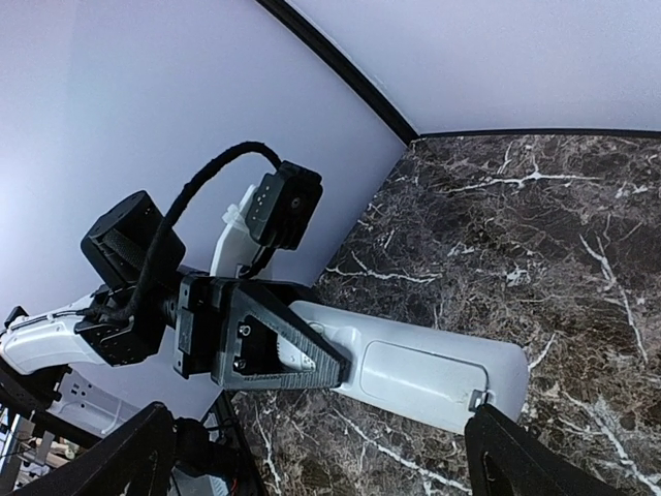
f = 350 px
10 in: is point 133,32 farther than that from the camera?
yes
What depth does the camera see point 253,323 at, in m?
0.198 m
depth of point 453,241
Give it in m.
0.497 m
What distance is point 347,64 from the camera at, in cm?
68.7 cm
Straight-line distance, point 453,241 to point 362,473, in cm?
34.5 cm
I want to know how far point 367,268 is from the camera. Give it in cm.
61.8 cm
